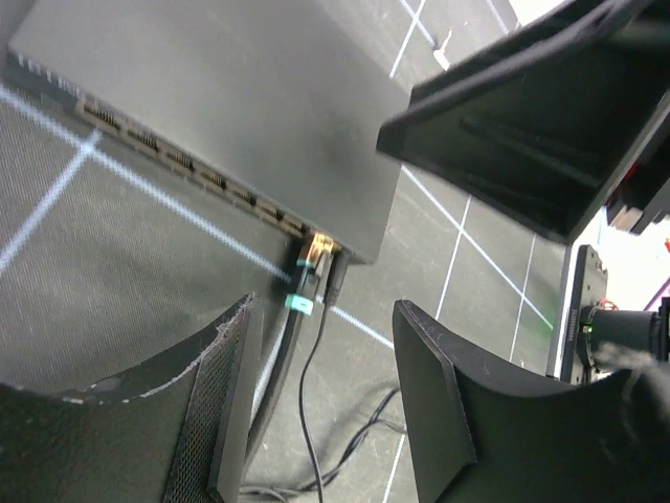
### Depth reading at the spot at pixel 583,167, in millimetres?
Close to 128 mm.

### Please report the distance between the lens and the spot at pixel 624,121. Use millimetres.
It's about 120 mm away.

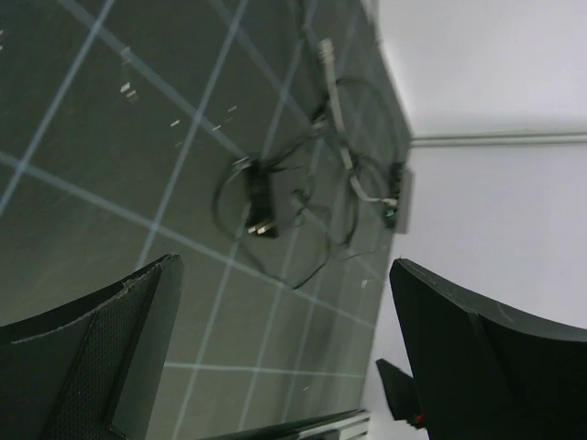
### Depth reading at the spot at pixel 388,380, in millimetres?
Close to 524 mm.

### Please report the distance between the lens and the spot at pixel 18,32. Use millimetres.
It's about 207 mm away.

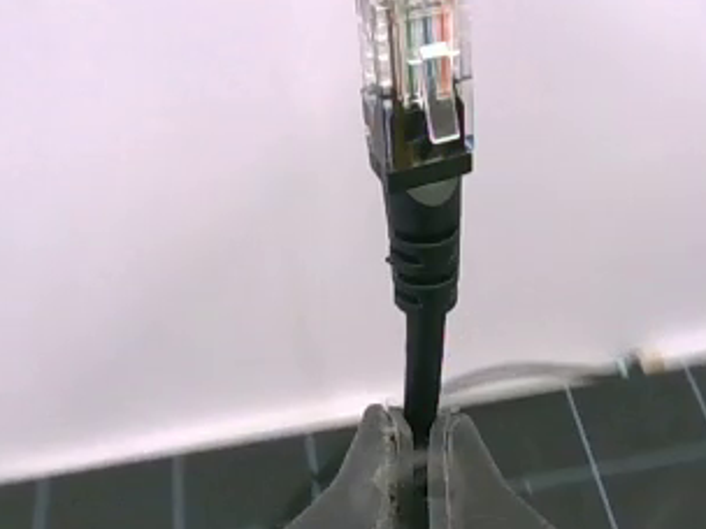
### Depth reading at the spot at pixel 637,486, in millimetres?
Close to 678 mm.

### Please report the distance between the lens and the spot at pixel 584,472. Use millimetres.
It's about 691 mm away.

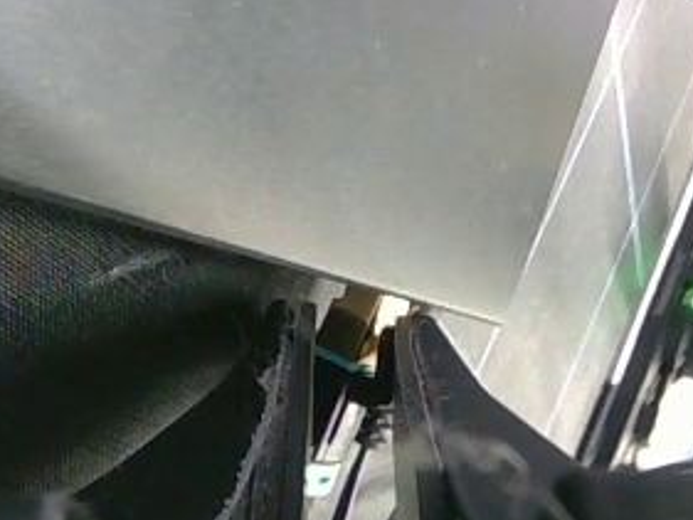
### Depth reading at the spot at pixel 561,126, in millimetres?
Close to 161 mm.

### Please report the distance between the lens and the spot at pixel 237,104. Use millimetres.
It's about 95 mm away.

